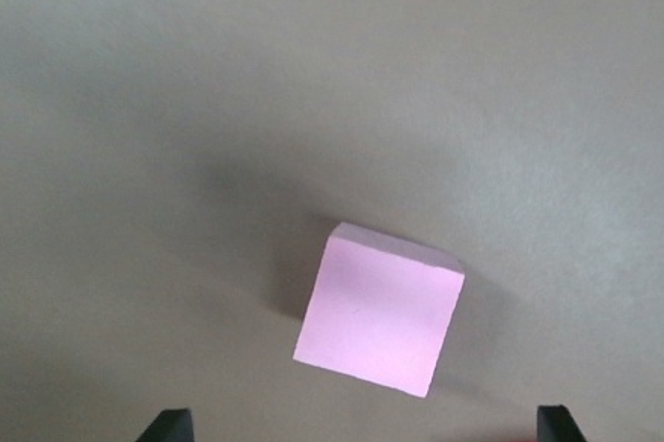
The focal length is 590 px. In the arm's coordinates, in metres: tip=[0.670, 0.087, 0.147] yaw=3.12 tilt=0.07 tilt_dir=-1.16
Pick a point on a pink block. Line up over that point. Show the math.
Pink block: pixel (387, 290)
Going straight down, the gripper lands at: (385, 324)
Error right in the image ≈ 0.002 m
Error up in the image ≈ 0.015 m
Image right, in the arm's axes = (cos(yaw), sin(yaw)) = (cos(3.12), sin(3.12)) = (-1.000, 0.022)
Image up, in the arm's axes = (-sin(yaw), cos(yaw)) = (-0.022, -1.000)
Move = error right × image right + error up × image up = 0.002 × (-1.000, 0.022) + 0.015 × (-0.022, -1.000) = (-0.002, -0.015) m
Target = tip + move = (0.670, 0.087) + (-0.002, -0.015) = (0.668, 0.072) m
Length of the move = √((-0.002)² + (-0.015)²) = 0.015 m
Lined up to begin with (within 0.02 m)? 0.015 < 0.02, so yes
